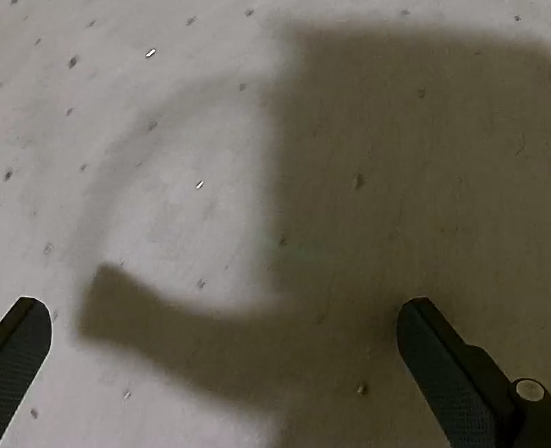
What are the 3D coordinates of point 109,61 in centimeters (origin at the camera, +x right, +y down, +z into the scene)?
(-5.3, -5.2, 12.1)

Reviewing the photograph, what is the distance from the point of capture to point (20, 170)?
12.4cm

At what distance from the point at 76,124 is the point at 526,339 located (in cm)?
15.3

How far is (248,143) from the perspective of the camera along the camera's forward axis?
0.376 feet

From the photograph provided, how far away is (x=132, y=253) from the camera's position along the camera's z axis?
0.12 metres

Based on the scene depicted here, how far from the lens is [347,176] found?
11.1 centimetres

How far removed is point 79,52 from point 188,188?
0.204ft

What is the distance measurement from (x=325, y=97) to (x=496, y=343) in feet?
0.28

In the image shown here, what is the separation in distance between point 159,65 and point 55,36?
0.04 m

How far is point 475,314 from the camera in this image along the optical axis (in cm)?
10.7

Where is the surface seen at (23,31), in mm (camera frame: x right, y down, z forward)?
(-93, -70, 125)

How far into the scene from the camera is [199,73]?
0.383ft

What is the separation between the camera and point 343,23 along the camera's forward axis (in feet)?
0.37

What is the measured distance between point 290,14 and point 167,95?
44 mm

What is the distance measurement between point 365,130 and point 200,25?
0.193ft

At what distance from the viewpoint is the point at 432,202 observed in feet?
0.36

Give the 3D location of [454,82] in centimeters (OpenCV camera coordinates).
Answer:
(5.1, -3.8, 10.7)

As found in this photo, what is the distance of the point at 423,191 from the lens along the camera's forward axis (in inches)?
4.29
